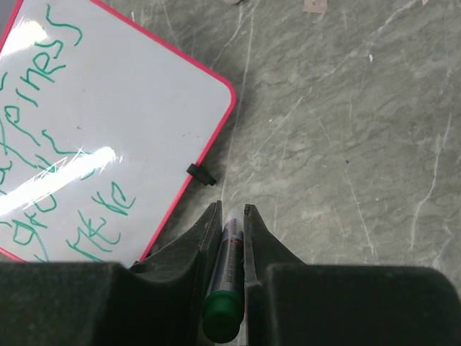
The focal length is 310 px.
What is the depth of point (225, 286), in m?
0.083
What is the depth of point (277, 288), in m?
0.034
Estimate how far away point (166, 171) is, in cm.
38.9
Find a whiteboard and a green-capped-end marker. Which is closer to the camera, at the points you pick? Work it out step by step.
Whiteboard: at (144, 108), depth ≈ 37.7 cm
Green-capped-end marker: at (231, 249), depth ≈ 11.0 cm
Depths: 11.0 < 37.7
Answer: green-capped-end marker
